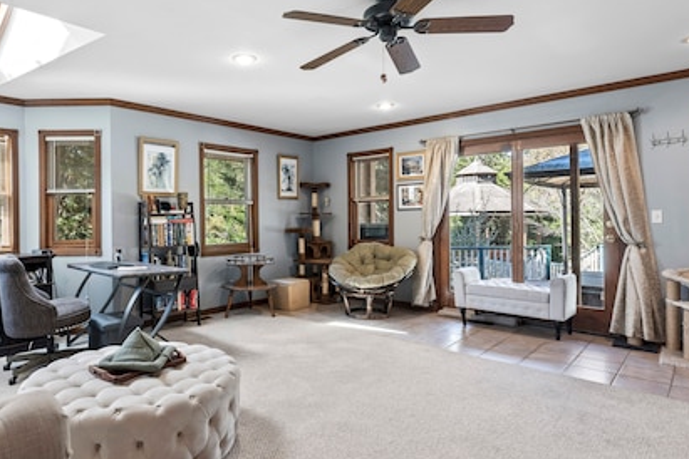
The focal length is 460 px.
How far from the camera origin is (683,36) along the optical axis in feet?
11.8

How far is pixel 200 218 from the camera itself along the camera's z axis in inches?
219

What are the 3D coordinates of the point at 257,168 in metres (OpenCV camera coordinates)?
(-1.25, -0.86, 6.30)

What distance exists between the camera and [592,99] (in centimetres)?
499

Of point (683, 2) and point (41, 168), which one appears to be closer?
point (683, 2)

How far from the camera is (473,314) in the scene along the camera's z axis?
5.75 meters

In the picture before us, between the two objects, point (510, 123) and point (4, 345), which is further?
point (510, 123)

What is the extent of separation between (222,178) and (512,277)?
3.74 metres

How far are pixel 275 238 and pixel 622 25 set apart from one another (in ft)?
15.1

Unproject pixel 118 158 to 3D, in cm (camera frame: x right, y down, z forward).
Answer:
(-243, -76, 460)

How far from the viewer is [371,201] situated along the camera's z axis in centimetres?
670

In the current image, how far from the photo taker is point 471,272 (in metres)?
5.36

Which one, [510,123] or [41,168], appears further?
[510,123]

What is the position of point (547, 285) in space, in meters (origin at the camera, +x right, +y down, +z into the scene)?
(2.09, 0.58, 5.23)

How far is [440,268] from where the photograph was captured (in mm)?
6036

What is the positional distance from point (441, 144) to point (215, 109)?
9.14 feet

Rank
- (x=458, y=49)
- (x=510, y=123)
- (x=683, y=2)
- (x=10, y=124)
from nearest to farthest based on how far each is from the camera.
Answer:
1. (x=683, y=2)
2. (x=458, y=49)
3. (x=10, y=124)
4. (x=510, y=123)

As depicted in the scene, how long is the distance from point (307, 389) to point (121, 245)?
8.94ft

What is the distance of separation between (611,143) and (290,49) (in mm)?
3327

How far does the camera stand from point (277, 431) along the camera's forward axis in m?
2.58

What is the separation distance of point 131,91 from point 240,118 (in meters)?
1.60

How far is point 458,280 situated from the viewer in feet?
17.5

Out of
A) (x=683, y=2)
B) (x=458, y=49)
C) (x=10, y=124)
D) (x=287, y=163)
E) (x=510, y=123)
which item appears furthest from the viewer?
(x=287, y=163)
